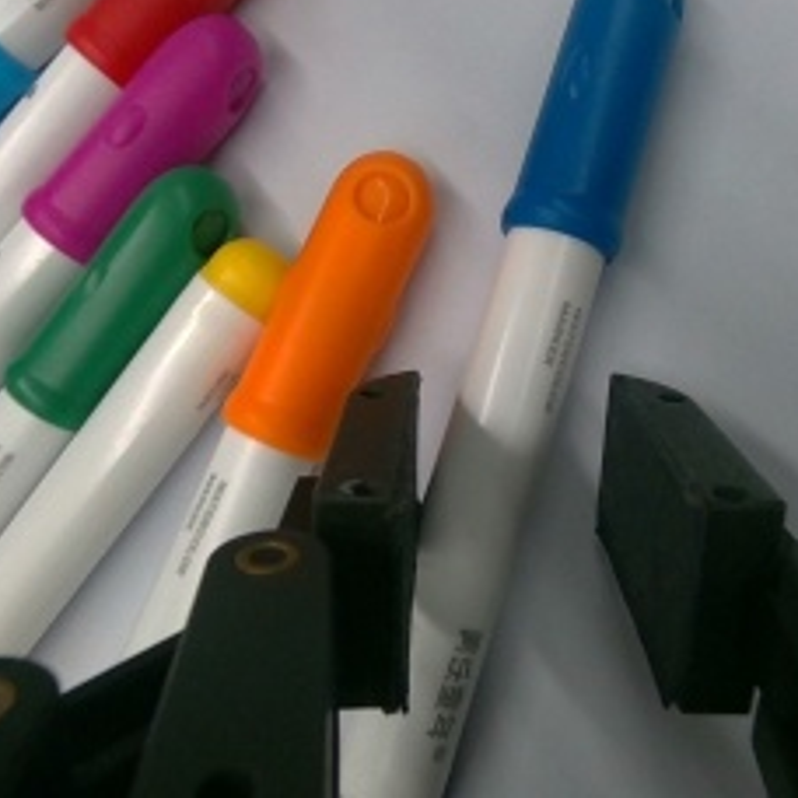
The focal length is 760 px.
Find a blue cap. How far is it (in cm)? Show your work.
Pixel: (589, 138)
Edge pixels: (551, 83), (652, 112)
Size in the image = √((652 - 551)² + (112 - 83)²) = 105 px
True size ≈ 1.5 cm
Distance from the camera = focal length · true size / size in the image = 760 · 1.5 / 105 = 10.9 cm
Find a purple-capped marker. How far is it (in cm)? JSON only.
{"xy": [183, 106], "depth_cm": 12.4}
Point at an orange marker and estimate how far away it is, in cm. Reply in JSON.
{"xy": [330, 320], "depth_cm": 11.3}
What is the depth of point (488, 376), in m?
0.108
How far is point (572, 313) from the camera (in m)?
0.108
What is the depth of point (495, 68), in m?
0.125
